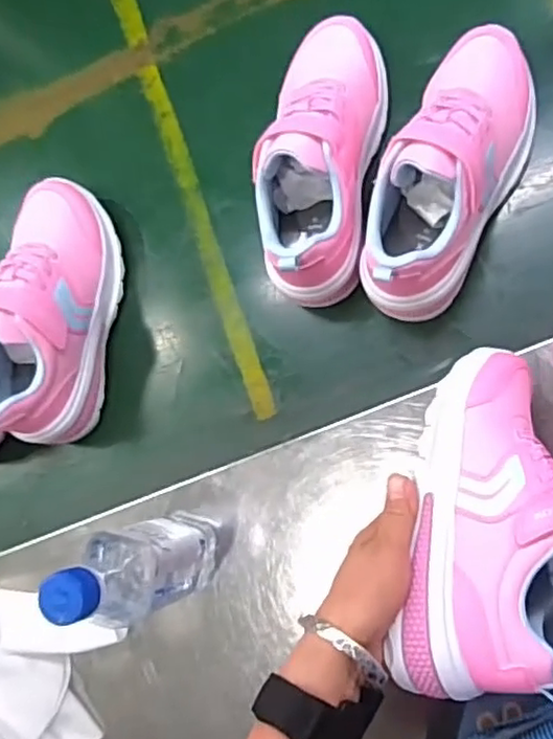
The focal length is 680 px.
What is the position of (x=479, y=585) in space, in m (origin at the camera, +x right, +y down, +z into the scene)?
(0.115, 0.121, 0.362)

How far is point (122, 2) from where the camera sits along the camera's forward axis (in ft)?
2.178

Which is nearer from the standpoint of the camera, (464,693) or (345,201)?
(464,693)

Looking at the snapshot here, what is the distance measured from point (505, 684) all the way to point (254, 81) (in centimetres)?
52.0

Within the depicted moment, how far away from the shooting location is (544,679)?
0.340 meters

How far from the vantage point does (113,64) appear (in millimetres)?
665

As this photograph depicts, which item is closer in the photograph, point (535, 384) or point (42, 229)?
point (535, 384)

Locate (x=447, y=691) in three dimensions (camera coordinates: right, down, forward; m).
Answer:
(0.097, 0.180, 0.360)

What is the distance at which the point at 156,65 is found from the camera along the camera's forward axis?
0.649 m

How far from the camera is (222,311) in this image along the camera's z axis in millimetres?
607

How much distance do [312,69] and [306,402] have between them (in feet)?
0.860

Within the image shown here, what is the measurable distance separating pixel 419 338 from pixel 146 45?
369 mm

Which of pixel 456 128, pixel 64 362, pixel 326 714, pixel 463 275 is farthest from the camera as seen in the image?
pixel 64 362

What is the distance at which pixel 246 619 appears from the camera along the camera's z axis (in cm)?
54.8

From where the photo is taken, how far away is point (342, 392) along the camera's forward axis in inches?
21.88

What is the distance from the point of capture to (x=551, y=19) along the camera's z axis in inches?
21.14

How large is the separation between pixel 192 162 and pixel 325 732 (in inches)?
18.87

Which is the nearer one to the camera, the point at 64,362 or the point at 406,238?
the point at 406,238

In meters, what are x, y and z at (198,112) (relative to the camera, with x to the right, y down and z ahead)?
(-0.064, -0.227, 0.631)

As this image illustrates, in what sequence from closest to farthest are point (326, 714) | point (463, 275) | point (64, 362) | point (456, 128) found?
point (326, 714), point (456, 128), point (463, 275), point (64, 362)

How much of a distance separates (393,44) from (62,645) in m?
0.578

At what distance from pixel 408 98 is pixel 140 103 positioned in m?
0.246

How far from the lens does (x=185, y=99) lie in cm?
63.6
